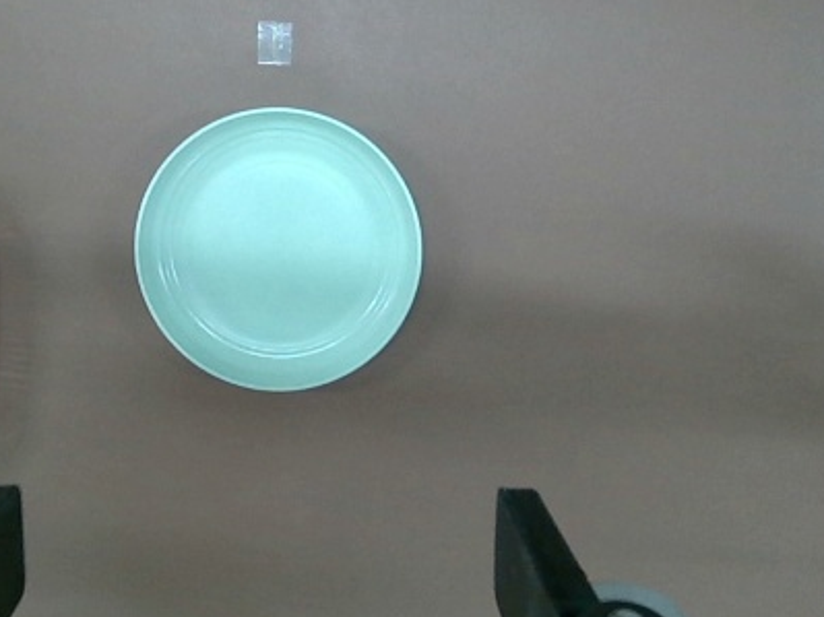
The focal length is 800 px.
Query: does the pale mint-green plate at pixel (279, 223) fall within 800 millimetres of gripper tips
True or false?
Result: true
